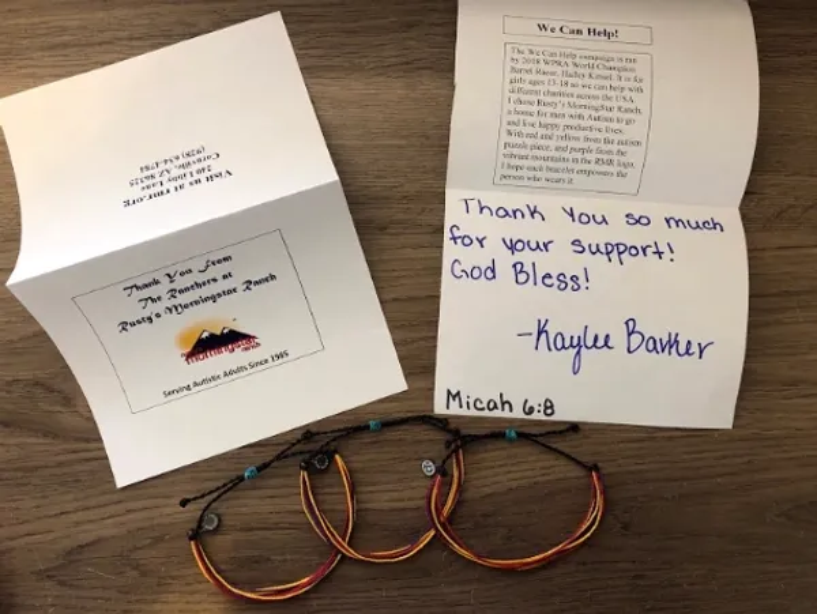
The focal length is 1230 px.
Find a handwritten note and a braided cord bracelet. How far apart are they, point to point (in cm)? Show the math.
Handwritten note: pixel (590, 311), depth: about 56.3 cm
Braided cord bracelet: pixel (534, 558), depth: about 55.3 cm
Difference in the image plane: about 11.5 cm
Depth difference = 56.3 - 55.3 = 1.0 cm
Total distance = sqrt(difference in the image plane^2 + depth difference^2) = sqrt(11.5^2 + 1.0^2) = 11.5 cm
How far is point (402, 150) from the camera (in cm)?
56.9
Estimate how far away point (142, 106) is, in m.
0.564
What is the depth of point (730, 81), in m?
0.571
